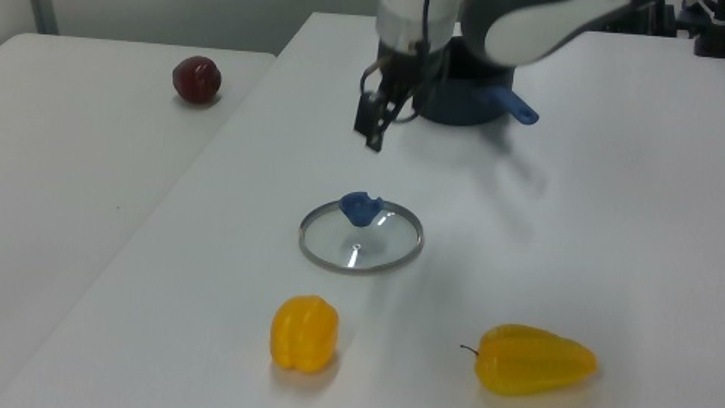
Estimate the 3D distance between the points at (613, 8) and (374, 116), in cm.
30.1
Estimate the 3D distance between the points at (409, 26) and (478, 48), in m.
0.108
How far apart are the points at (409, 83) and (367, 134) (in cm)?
8.2
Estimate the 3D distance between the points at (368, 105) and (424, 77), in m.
0.070
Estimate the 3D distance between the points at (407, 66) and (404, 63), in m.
0.005
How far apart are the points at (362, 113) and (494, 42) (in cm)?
23.5
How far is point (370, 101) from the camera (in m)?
1.060
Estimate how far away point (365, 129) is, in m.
1.096
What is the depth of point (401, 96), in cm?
108.4
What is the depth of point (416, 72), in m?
1.036
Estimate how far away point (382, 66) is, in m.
1.056
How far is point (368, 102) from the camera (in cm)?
106.2
